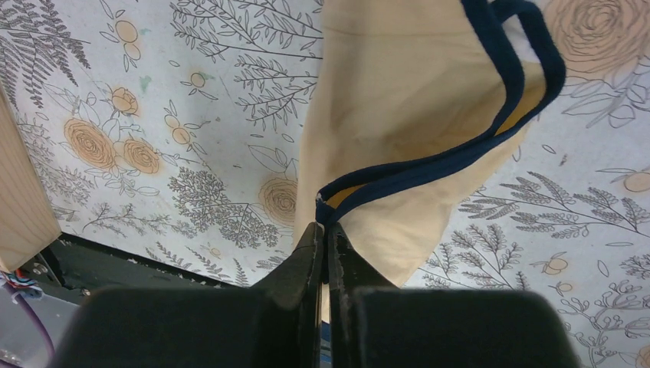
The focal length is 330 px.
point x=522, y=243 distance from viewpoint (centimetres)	18.4
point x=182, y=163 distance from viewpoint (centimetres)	21.6
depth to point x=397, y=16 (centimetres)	13.5
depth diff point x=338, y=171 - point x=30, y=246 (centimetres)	-10.2
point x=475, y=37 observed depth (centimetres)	13.3
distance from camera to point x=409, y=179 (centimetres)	15.4
